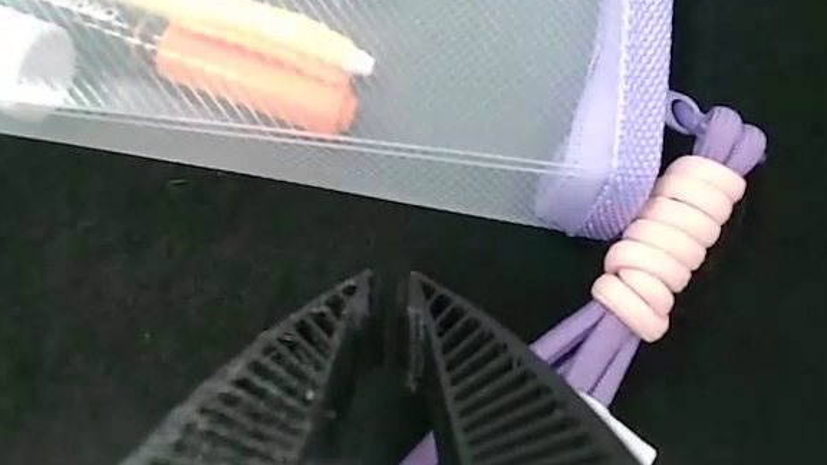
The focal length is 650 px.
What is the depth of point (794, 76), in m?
0.17
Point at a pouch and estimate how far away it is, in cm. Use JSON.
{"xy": [448, 27], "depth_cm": 16.3}
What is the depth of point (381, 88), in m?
0.16
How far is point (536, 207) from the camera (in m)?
0.16
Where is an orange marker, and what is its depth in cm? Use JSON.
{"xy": [254, 69], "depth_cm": 15.7}
